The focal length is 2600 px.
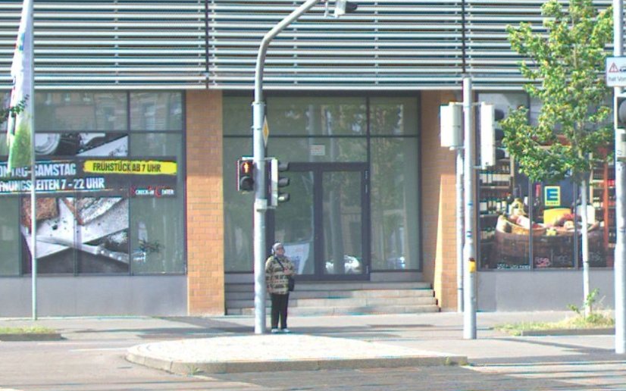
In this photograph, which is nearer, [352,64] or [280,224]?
[280,224]

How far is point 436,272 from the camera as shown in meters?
56.6

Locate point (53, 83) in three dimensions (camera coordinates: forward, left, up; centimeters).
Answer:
(5123, 509, 217)

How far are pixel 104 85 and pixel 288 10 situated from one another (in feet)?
13.4

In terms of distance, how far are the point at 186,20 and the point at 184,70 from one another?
1002 mm

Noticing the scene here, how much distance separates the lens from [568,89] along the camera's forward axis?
46206 millimetres

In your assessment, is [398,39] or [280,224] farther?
[398,39]

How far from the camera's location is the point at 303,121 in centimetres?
5630

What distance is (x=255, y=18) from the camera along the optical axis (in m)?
53.4

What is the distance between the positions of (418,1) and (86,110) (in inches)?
284

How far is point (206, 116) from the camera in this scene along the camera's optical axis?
53882 millimetres

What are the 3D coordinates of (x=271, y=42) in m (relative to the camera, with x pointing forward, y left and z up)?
(53.50, 0.85, 3.12)

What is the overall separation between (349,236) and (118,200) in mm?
5573

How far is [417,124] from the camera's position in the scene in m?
56.7

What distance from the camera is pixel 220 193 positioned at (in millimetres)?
53870

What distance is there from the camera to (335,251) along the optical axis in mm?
56310

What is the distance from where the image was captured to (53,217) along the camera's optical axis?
53.4 meters

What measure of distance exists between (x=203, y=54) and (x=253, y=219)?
14.9ft

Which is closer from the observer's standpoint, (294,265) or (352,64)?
(294,265)

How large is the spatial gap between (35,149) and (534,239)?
11.0m

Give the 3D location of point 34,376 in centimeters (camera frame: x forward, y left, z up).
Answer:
(2645, 283, -183)
